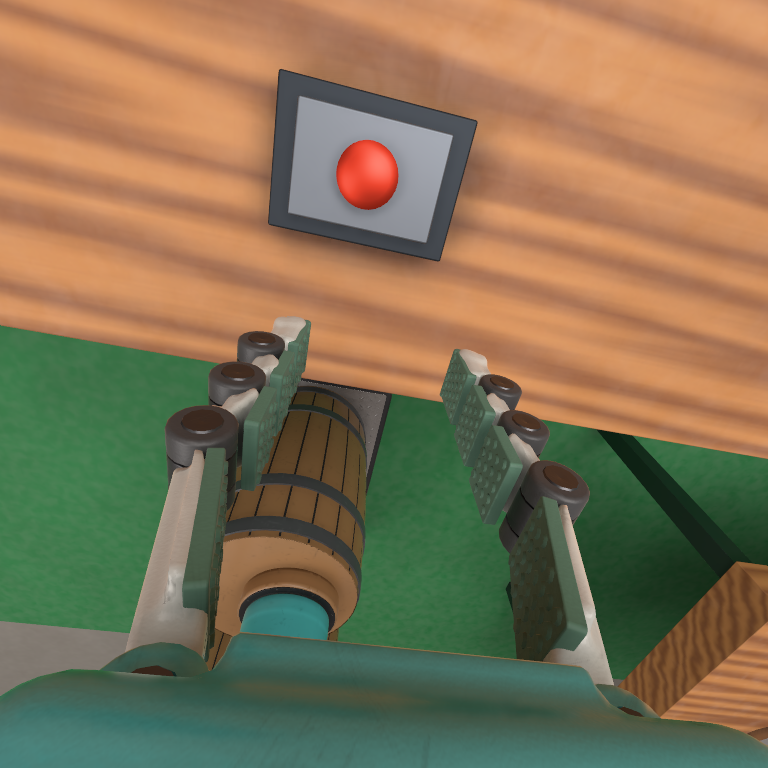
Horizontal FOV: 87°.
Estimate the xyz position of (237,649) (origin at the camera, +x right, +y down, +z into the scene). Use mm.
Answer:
(-16, 29, 43)

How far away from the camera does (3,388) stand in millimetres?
1419

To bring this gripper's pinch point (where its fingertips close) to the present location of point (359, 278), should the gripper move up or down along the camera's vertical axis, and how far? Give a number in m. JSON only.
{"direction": "up", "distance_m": 0.095}

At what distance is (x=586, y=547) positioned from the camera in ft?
6.195

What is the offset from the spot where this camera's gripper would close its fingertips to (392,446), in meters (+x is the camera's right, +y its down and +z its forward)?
(0.035, 0.247, 1.429)

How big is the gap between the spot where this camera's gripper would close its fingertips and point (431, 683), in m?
0.111

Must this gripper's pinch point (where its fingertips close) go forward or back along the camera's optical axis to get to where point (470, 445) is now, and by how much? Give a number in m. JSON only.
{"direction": "back", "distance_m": 0.020}

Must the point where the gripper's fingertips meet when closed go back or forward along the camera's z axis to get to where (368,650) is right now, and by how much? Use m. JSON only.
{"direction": "back", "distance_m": 0.103}

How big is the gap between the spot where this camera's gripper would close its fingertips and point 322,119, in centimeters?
22.3

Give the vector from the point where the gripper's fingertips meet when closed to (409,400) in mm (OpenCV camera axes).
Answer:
(96, 62, 1328)

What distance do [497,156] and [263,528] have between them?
2.321ft

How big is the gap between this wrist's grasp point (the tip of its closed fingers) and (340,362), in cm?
26.6

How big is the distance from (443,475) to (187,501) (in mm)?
1648

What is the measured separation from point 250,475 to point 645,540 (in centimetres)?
228.2

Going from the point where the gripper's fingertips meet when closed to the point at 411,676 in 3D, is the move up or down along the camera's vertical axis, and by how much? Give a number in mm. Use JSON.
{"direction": "down", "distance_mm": 34}

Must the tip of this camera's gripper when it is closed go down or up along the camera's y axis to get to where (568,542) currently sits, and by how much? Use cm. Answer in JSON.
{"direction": "down", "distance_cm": 3.4}

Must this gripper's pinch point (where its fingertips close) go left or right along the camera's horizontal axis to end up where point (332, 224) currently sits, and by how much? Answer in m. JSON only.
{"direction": "left", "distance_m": 0.038}

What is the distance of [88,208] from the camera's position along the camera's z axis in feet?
1.106

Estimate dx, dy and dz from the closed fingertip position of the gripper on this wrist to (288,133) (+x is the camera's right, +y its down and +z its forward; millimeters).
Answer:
(-66, -175, 134)

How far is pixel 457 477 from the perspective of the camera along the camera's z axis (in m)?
1.663
